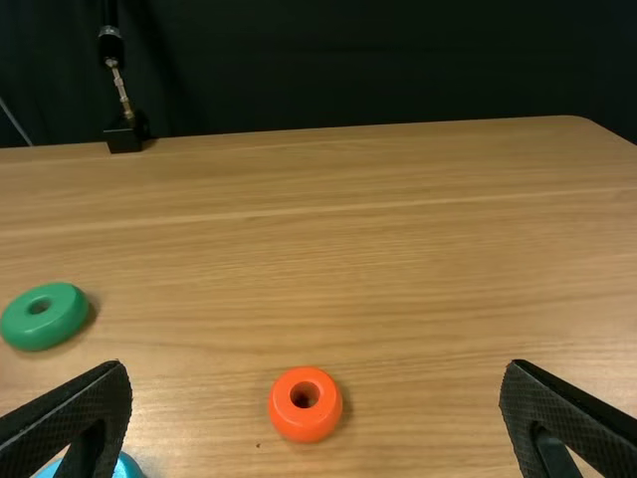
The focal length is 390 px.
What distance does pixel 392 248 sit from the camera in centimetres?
35.9

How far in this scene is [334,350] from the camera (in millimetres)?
272

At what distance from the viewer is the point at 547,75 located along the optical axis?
631 millimetres

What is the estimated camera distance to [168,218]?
41.4 cm

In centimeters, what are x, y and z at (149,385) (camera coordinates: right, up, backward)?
(-10.8, -9.6, -25.5)

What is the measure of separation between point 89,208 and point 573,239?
1.663 ft

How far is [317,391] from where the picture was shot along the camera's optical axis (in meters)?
0.227

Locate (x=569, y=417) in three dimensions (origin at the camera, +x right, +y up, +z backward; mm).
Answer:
(46, -32, -69)

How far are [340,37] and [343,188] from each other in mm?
305

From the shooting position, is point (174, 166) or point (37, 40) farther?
point (37, 40)

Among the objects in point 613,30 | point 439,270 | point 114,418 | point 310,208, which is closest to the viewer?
point 114,418

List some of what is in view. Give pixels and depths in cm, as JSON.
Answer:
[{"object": "black curtain", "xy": [397, 69], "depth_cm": 63.2}]

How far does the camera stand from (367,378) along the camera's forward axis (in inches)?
9.94

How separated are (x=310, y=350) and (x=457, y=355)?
10.1 centimetres

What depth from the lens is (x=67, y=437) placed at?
0.239 ft

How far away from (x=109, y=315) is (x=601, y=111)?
2.639 feet

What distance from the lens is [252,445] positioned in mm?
221

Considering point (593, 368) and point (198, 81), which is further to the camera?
point (198, 81)
